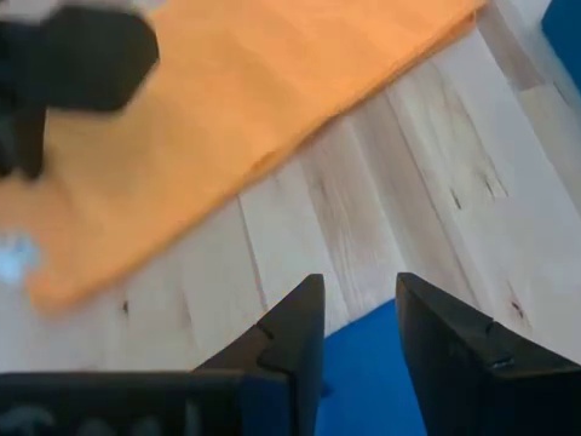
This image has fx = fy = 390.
lateral and vertical gripper move to the orange towel at x=270, y=62 - Left by 0.045 meters, up by 0.062 meters
axial distance tip to the orange towel at x=270, y=62 - 0.192 meters
